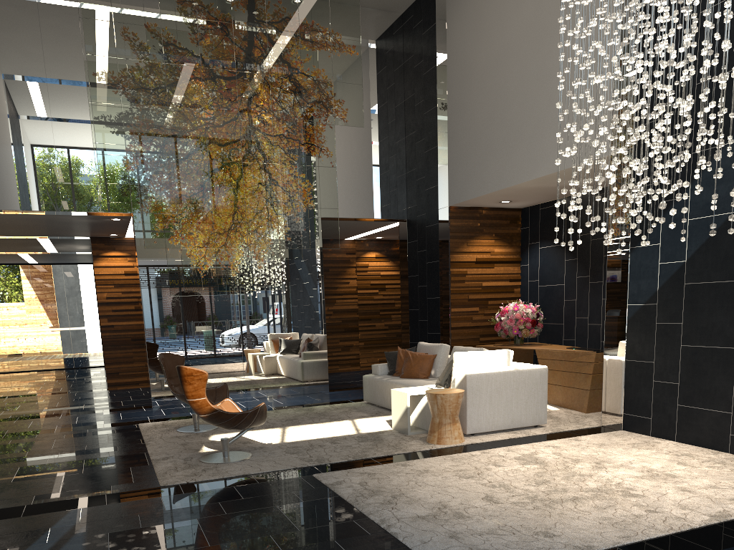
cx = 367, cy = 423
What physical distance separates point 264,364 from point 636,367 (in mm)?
5649

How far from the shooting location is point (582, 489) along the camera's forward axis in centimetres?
451

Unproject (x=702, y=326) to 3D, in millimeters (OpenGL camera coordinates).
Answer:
(2985, 858, -5495)

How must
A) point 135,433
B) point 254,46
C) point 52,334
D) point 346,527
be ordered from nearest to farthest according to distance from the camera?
point 346,527, point 135,433, point 254,46, point 52,334

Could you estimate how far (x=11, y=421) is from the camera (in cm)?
852

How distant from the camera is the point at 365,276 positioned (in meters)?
13.4

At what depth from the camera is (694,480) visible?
4640mm

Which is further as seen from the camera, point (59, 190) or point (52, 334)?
point (52, 334)

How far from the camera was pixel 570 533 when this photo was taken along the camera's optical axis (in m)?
3.67

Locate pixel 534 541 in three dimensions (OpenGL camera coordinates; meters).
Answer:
(0.97, -0.68, -3.57)

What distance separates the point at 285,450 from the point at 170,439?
62.0 inches

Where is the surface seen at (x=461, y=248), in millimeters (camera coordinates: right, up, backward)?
(1421, 2634, -9320)

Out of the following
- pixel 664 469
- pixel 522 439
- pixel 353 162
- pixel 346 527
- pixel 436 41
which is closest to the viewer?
pixel 346 527

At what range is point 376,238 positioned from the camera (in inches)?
513

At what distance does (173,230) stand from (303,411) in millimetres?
2921

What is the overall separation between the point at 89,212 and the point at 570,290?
22.4 ft

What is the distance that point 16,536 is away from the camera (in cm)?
400

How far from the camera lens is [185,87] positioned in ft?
26.0

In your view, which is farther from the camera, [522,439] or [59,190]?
[59,190]

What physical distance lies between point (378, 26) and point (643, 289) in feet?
21.7

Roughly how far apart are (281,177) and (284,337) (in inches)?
95.9

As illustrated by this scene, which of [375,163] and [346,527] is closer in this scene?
[346,527]

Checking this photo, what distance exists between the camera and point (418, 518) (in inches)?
159
